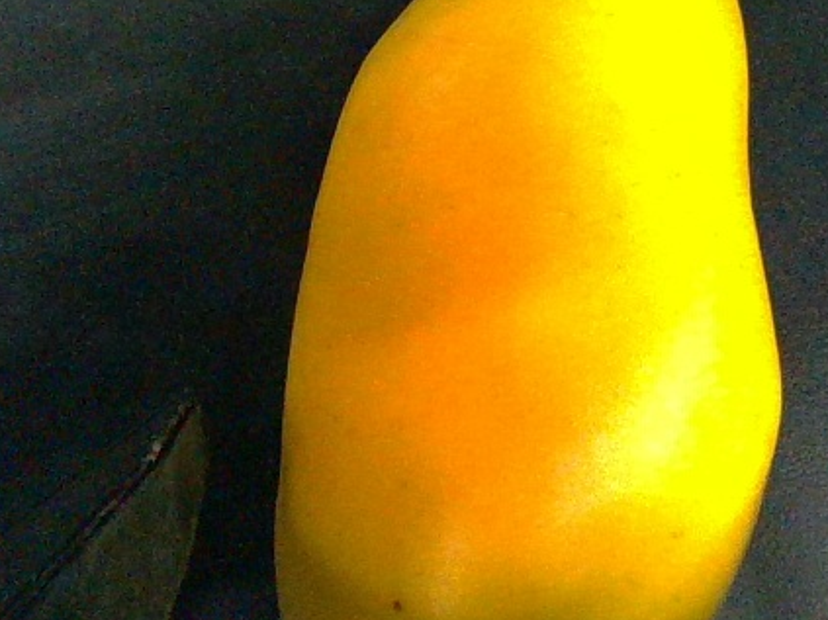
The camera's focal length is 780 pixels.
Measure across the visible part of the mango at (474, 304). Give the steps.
Actual size ≈ 5.5 cm
Edges: (298, 304), (768, 304)
Size in pixels = 768 − 298 = 470 px
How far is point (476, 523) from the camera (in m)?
0.073
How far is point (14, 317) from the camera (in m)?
0.130
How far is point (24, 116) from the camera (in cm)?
14.0
